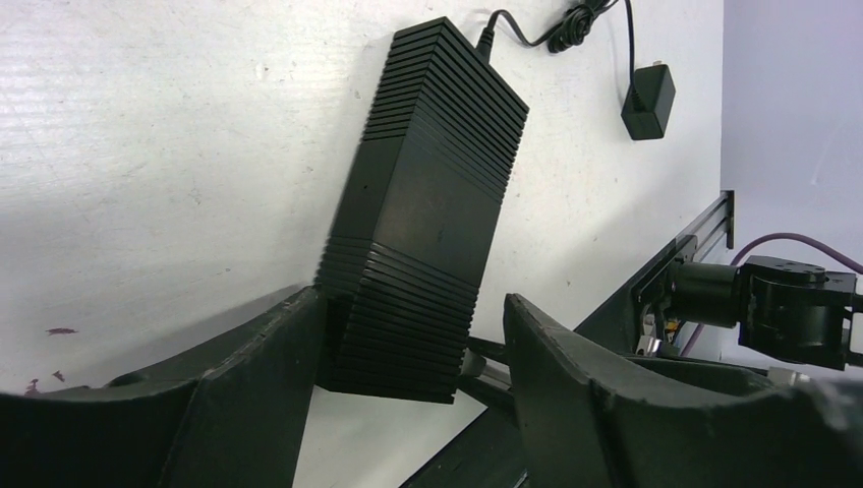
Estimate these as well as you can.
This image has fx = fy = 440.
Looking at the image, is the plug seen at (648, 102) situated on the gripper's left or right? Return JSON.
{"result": "right"}

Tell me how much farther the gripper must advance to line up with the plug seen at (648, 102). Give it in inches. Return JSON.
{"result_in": 8.8}

